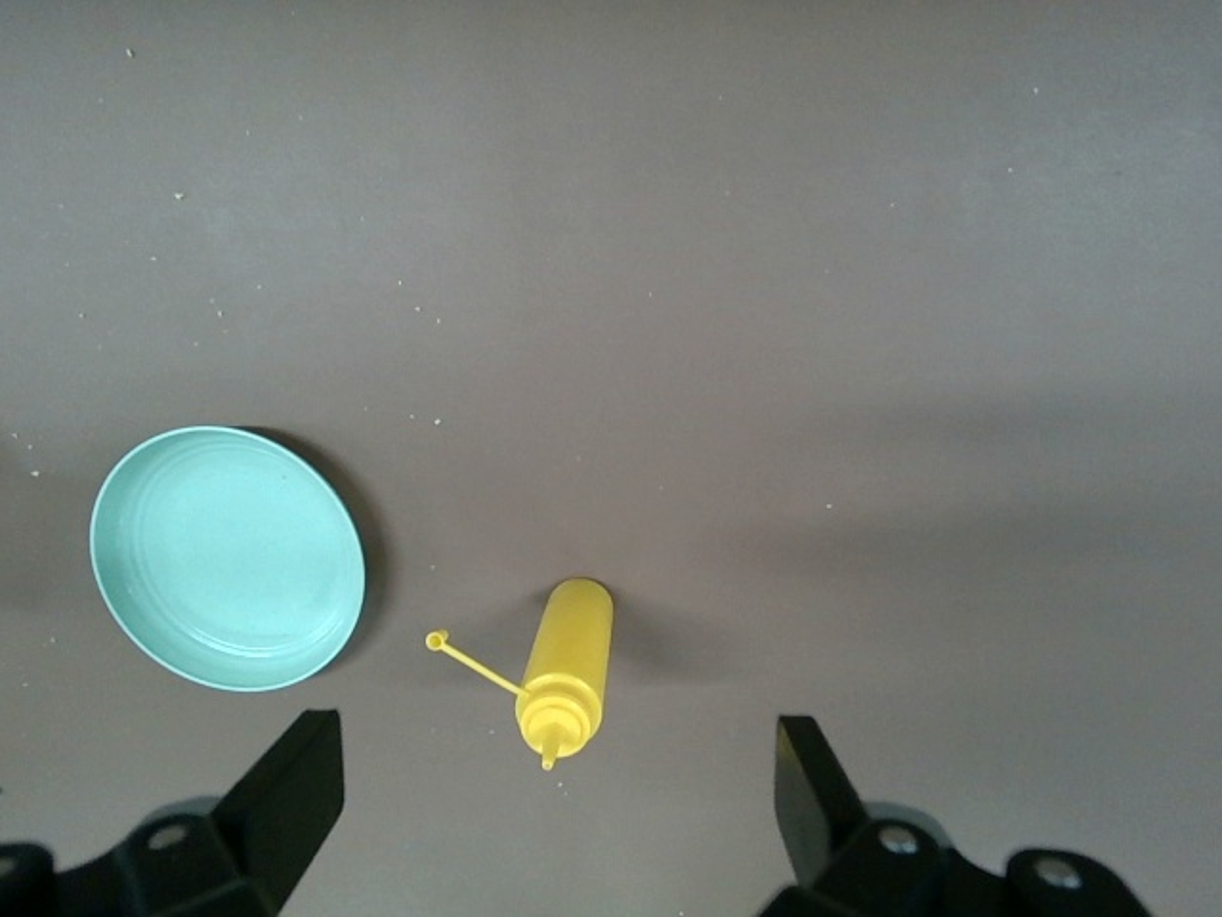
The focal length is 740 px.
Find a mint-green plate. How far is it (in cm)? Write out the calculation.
Location: (222, 543)
Opposite edges: (125, 457), (329, 661)
Span in the image = √((329 - 125)² + (661 - 457)²) = 288 px
Actual span ≈ 19.9 cm
Distance from the camera = focal length · actual span / span in the image = 740 · 19.9 / 288 = 51.1 cm
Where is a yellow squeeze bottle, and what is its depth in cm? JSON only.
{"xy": [562, 688], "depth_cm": 39.6}
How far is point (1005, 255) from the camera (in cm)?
46.1
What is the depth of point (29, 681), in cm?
58.1
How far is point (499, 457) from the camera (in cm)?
51.3
